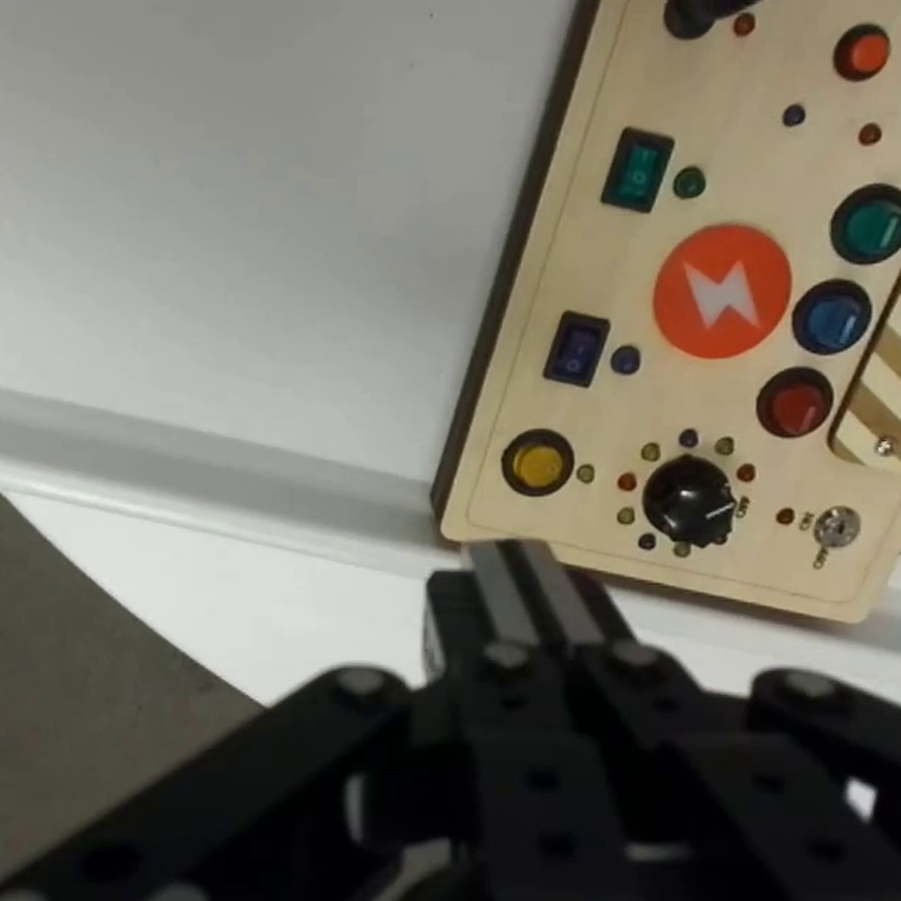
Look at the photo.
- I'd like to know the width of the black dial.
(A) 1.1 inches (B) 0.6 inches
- (A) 1.1 inches
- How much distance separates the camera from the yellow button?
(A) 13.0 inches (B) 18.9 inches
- (A) 13.0 inches
